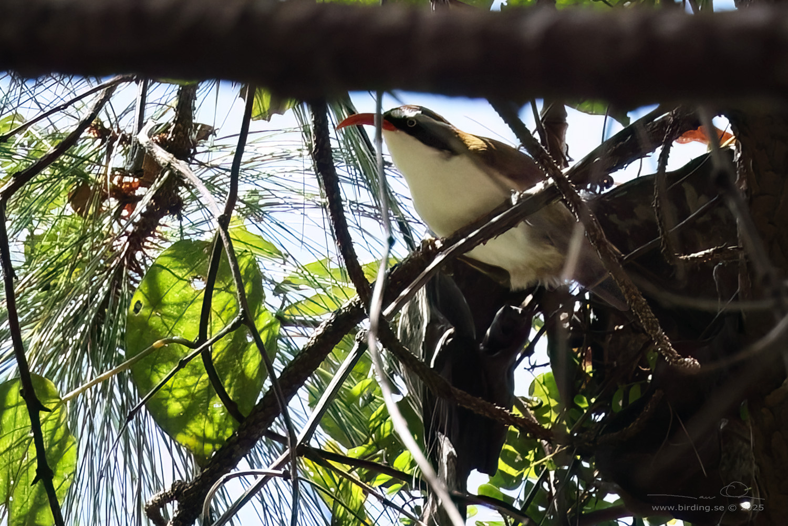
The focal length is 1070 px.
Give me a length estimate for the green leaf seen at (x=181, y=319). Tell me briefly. About 118 millimetres.
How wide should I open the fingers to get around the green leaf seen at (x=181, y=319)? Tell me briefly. 80 millimetres
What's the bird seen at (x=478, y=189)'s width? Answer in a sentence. I'd say 79 millimetres.
